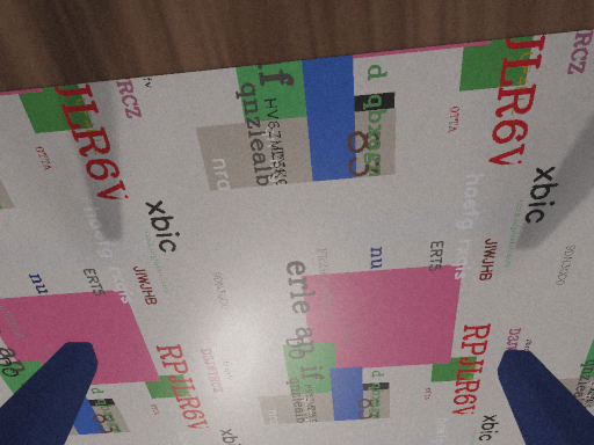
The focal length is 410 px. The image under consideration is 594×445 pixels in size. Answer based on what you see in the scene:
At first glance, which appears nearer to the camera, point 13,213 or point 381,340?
point 13,213

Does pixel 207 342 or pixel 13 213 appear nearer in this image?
pixel 13 213

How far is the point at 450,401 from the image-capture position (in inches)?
5.70

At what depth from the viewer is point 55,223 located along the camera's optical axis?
108 mm

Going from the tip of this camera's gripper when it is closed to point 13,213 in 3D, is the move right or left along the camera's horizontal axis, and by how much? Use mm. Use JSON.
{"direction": "left", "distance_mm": 74}

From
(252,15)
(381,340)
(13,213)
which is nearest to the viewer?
(252,15)

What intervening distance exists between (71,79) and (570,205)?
12.2cm

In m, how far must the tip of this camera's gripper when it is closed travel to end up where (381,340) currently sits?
0.037

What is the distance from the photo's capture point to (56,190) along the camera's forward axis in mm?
103

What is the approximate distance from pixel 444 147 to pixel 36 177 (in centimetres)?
9.9

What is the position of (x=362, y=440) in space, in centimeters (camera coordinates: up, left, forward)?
(-8.3, -2.5, 15.7)

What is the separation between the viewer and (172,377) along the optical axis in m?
0.139

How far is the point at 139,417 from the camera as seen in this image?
5.94 inches

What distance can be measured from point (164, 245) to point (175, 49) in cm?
5.1

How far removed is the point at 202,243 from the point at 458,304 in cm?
7.6

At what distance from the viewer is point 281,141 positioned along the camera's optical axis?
9.6cm

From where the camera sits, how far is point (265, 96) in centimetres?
9.1

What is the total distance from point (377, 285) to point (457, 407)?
65 mm

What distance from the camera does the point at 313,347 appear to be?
5.17 inches

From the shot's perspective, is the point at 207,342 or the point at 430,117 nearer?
the point at 430,117

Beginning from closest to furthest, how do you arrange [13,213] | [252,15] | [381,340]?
[252,15]
[13,213]
[381,340]

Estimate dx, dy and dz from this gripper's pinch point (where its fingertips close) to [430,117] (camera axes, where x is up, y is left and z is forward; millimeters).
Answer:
(58, -30, -11)

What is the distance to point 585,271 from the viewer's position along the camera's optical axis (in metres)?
0.115

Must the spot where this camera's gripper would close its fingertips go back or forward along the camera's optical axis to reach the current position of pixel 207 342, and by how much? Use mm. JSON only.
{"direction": "forward", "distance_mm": 27}

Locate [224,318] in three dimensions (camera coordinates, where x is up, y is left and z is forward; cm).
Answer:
(-2.9, 2.2, 12.5)

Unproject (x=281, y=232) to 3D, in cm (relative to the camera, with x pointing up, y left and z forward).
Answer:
(-0.3, 0.4, 10.9)
